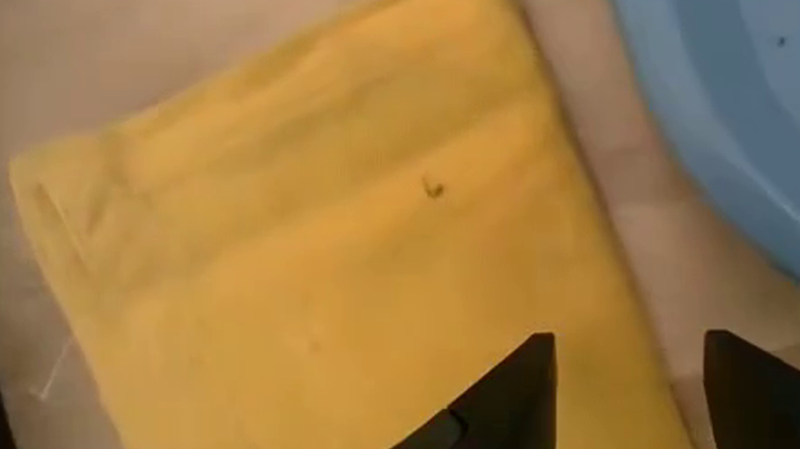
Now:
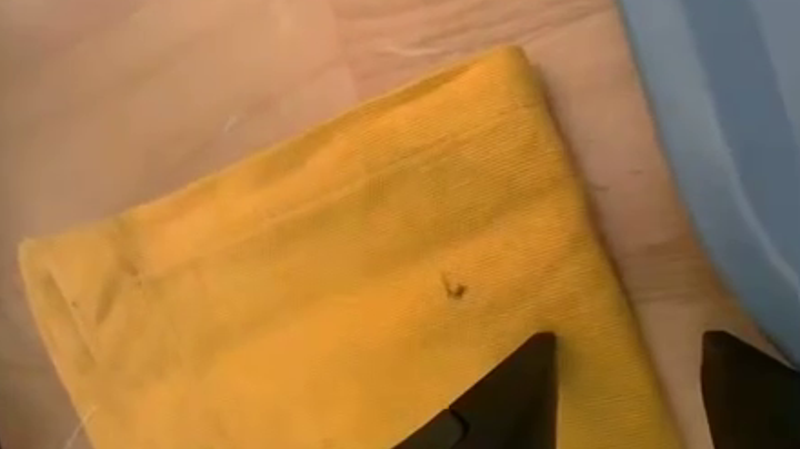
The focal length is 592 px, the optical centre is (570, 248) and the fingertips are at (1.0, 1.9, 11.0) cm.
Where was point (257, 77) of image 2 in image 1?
out of view
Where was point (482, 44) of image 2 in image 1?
out of view
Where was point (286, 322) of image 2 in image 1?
[274, 230]
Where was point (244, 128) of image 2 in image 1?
[229, 44]
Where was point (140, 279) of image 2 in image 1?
[130, 189]
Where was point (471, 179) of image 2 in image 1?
[449, 83]
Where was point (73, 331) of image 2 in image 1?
[65, 239]
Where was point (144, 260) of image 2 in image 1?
[133, 171]
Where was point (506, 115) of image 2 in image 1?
[481, 19]
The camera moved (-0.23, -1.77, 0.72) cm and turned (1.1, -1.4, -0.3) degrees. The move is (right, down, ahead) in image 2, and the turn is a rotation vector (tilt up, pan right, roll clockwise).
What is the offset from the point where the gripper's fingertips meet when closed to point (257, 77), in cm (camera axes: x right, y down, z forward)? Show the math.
Match in image 1: out of view, so can't triangulate
Estimated depth ≈ 13.0 cm
Right of the camera = (x - centre x) · depth / focal length = (257 - 570) · 13.0 / 592 = -6.9 cm
Down from the camera = (y - centre y) · depth / focal length = (77 - 248) · 13.0 / 592 = -3.8 cm
Offset = (right, down, depth) - fingertips = (-6.9, -3.8, 13.0) - (1.0, 1.9, 11.0) = (-7.9, -5.7, 2.0) cm
Would the fingertips close on that exact spot? no
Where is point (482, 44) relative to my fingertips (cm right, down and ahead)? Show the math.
Match in image 1: out of view, so can't triangulate
Estimated depth ≈ 11.4 cm
Right of the camera = (x - centre x) · depth / focal length = (482 - 570) · 11.4 / 592 = -1.7 cm
Down from the camera = (y - centre y) · depth / focal length = (44 - 248) · 11.4 / 592 = -3.9 cm
Offset = (right, down, depth) - fingertips = (-1.7, -3.9, 11.4) - (1.0, 1.9, 11.0) = (-2.7, -5.8, 0.4) cm
Would the fingertips close on that exact spot? no
